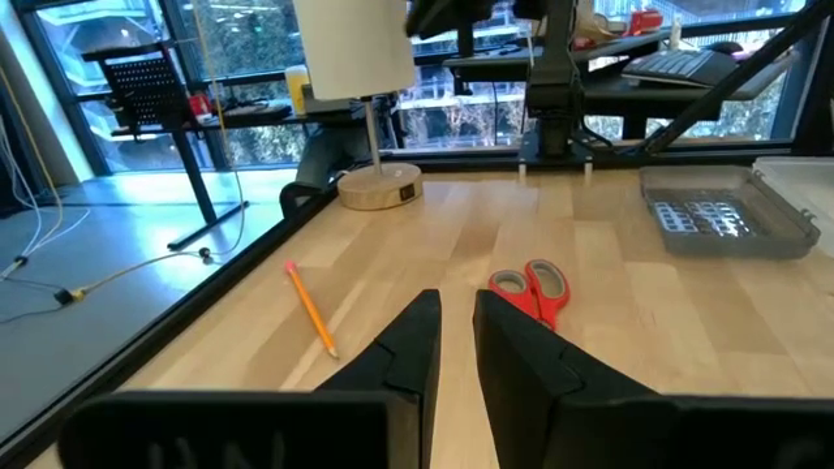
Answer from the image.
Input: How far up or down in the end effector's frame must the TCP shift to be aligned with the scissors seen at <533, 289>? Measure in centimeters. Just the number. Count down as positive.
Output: 13.0
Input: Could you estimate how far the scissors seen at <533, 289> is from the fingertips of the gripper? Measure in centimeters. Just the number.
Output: 31.6
